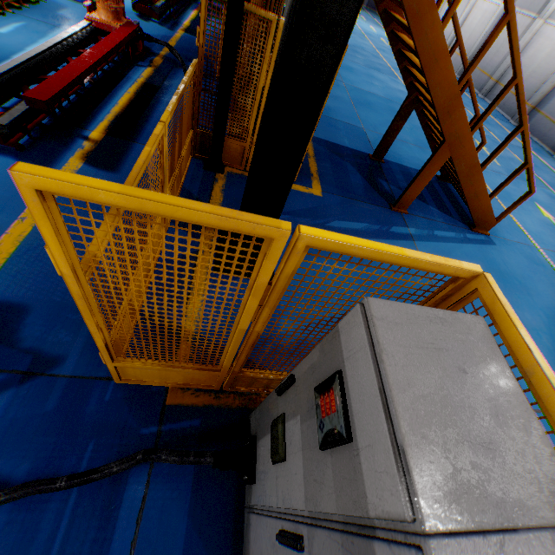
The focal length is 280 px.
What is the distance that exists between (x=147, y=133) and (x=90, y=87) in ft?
5.79

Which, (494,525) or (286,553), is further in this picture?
(286,553)

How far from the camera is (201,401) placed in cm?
271

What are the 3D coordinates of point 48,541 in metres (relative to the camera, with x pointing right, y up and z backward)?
(-1.58, -1.82, -1.92)

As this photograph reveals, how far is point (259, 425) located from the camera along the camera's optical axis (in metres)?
2.21

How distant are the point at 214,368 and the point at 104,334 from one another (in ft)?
2.98

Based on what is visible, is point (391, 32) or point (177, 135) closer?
point (177, 135)

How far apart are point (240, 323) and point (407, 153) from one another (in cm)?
883

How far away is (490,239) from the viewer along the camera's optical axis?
6566 millimetres

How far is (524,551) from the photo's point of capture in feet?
2.35

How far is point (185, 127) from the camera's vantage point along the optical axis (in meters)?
4.02

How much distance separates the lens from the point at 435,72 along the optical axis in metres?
4.11

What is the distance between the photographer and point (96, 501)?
6.88 ft

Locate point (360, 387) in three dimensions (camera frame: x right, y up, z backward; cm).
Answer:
(30, -39, -99)

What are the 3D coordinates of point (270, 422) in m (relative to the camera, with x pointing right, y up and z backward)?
(-0.05, -1.01, -1.93)

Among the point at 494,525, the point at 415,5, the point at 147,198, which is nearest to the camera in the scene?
the point at 494,525

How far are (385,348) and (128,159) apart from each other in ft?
16.4

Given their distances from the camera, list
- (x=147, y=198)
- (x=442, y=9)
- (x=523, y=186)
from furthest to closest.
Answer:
(x=442, y=9)
(x=523, y=186)
(x=147, y=198)

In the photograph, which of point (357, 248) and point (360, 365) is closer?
point (360, 365)

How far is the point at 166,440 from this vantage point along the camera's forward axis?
2443 mm

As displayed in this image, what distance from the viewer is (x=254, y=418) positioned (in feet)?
7.91

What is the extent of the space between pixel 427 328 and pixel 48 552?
283 centimetres

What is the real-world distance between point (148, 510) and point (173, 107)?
3689 mm
